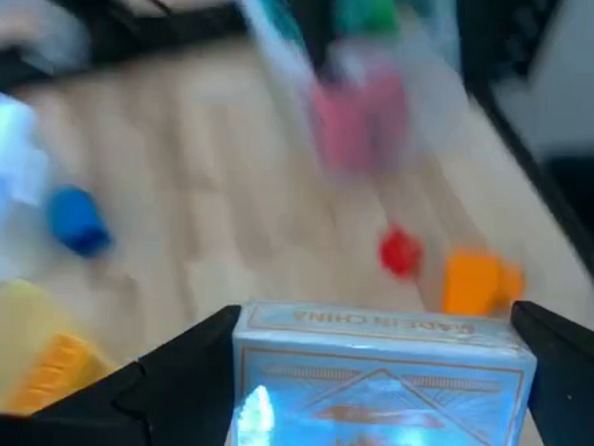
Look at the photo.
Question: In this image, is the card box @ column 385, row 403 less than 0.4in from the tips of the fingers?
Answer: nope

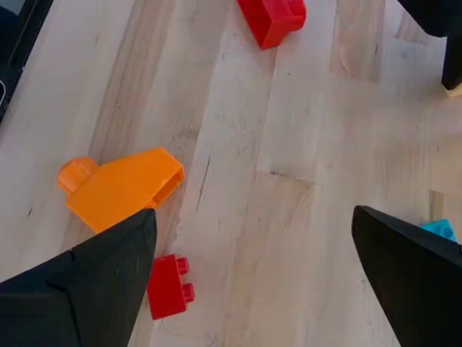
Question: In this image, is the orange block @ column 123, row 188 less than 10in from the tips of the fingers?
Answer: yep

